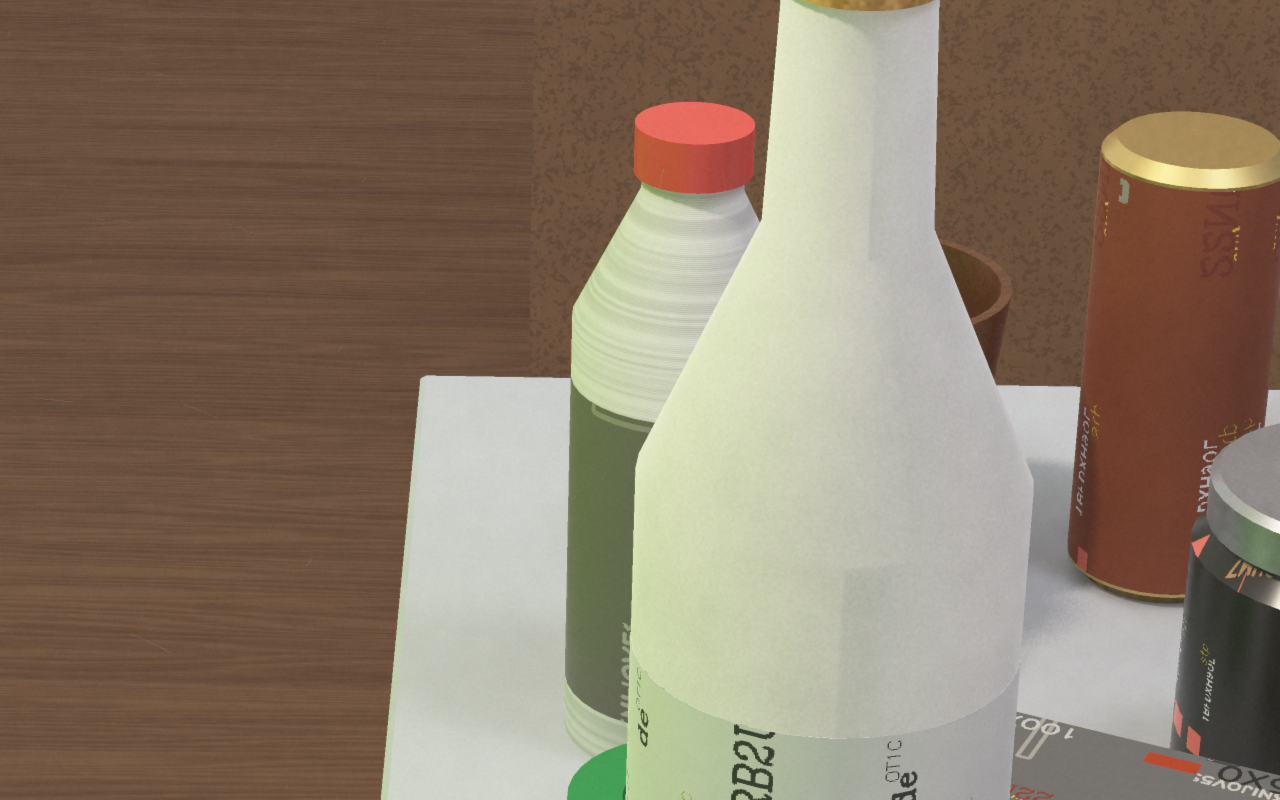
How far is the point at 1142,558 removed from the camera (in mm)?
1036

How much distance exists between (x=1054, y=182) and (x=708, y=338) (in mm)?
1863

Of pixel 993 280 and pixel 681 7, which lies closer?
pixel 993 280

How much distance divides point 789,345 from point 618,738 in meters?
0.307

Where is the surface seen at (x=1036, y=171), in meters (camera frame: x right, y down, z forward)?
(0.274, -0.158, 2.511)

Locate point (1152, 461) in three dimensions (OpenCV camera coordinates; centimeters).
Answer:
(14.4, 1.7, 102.3)

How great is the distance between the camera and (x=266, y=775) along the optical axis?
2271mm

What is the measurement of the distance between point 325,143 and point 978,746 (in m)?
2.620

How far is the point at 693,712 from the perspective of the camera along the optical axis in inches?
26.90

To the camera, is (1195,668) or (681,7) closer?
(1195,668)

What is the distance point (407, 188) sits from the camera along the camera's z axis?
3.174 metres

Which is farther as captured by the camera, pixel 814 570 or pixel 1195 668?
pixel 1195 668

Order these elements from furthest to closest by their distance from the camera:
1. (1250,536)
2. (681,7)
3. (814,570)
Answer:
1. (681,7)
2. (1250,536)
3. (814,570)

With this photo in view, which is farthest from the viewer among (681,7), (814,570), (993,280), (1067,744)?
(681,7)

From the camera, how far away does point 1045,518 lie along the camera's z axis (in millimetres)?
1093

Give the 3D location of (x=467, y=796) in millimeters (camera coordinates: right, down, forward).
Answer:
(-45, 103, 939)

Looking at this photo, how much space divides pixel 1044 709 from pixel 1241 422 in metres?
0.104

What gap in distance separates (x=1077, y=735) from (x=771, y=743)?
168mm

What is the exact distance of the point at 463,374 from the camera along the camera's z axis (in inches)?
111.18

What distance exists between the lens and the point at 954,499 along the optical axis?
664 mm

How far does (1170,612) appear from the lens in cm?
104.0

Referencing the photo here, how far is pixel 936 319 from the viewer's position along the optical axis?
664 millimetres

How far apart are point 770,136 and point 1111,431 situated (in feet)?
1.265
